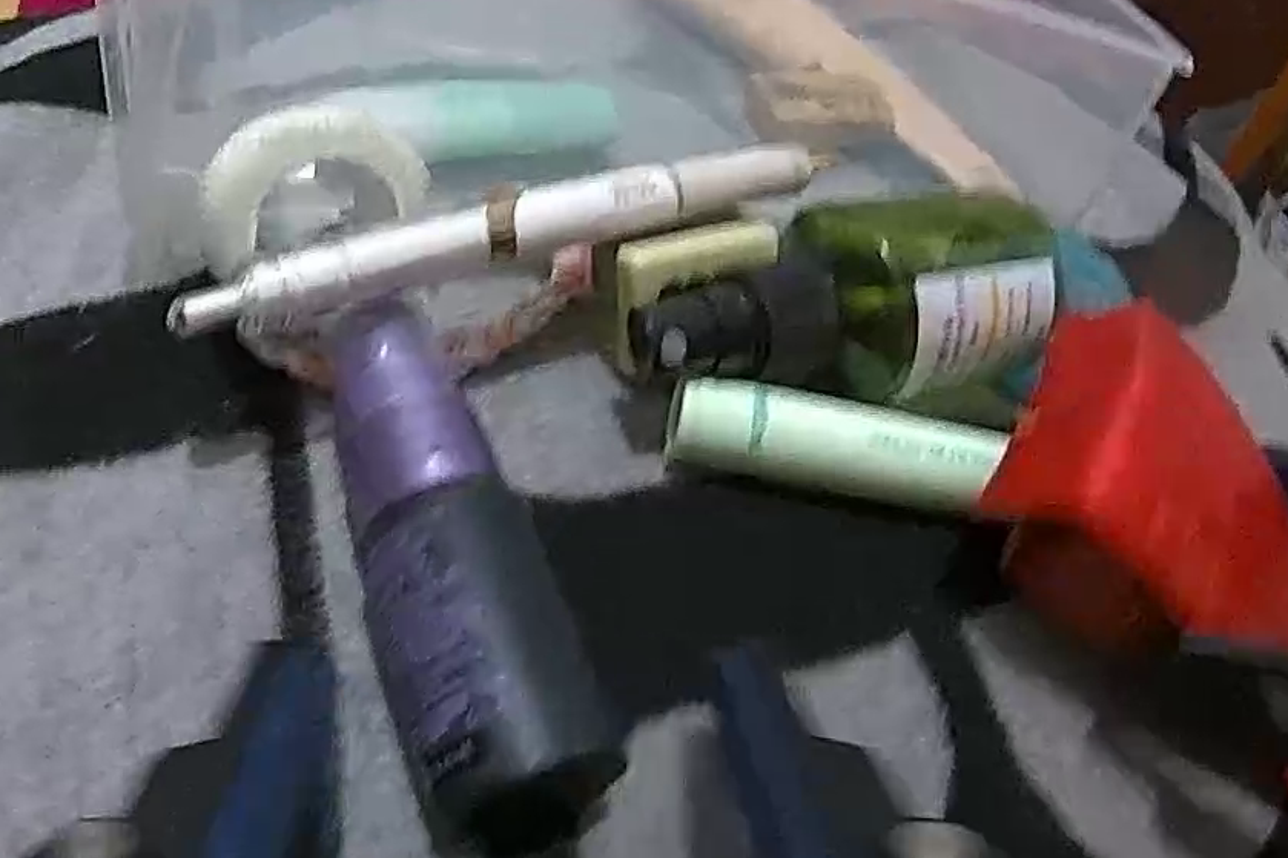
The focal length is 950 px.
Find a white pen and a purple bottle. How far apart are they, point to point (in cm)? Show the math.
White pen: at (289, 289), depth ≈ 14.1 cm
Purple bottle: at (511, 739), depth ≈ 11.0 cm
Offset across the image ≈ 6.8 cm
Depth offset = 14.1 − 11.0 = 3.1 cm
Straight-line distance = √(offset across the image² + depth offset²) = √(6.8² + 3.1²) = 7.5 cm
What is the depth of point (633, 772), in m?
0.130
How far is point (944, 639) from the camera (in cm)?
15.1
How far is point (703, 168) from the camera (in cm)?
17.6
